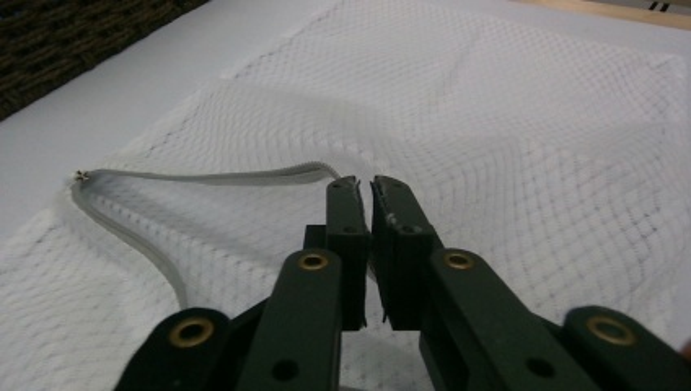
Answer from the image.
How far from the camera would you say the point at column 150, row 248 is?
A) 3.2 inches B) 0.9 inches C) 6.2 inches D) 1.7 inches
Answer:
C
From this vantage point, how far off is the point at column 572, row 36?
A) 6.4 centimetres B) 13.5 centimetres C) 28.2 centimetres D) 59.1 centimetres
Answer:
C
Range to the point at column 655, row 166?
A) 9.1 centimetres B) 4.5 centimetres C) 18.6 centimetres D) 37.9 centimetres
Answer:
C
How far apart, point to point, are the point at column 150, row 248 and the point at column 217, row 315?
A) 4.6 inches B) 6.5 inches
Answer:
A
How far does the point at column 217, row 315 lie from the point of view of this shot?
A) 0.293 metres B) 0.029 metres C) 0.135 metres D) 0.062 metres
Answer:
D
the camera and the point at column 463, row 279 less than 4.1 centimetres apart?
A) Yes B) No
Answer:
B
